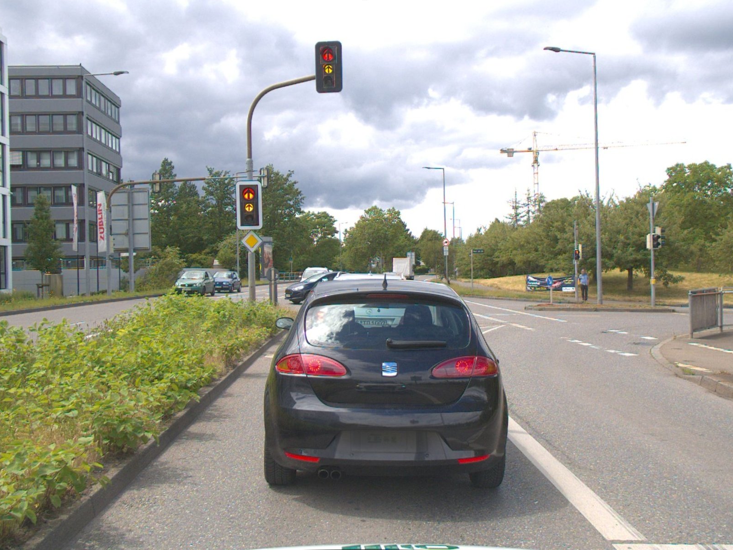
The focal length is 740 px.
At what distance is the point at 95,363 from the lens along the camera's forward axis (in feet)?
24.8

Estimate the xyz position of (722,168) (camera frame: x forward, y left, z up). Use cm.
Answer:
(6369, -3057, 868)

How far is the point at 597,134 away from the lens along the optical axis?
3128 centimetres

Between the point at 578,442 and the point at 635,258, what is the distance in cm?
4076

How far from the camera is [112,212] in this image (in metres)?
42.1

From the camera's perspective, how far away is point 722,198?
6269 centimetres

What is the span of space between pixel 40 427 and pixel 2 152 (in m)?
54.7

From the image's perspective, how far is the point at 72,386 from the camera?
653cm

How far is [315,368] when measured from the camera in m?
4.87

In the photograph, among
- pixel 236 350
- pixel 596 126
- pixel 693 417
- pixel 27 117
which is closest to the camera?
pixel 693 417

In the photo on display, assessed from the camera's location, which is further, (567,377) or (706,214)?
(706,214)

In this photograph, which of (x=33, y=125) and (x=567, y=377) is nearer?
(x=567, y=377)

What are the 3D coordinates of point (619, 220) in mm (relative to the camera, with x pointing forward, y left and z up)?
(46580, -15899, 3272)

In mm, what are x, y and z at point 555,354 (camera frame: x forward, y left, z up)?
(14252, -3627, -1461)

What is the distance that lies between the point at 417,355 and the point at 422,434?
0.47 m

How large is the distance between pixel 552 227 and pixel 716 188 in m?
17.6

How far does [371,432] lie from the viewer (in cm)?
466

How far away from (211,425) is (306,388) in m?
2.84

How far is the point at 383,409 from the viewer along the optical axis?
4.75m

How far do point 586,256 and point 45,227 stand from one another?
3362cm

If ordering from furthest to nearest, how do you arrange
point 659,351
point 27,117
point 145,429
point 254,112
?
point 27,117, point 254,112, point 659,351, point 145,429

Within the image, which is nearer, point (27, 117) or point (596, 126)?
point (596, 126)

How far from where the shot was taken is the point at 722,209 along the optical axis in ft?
208
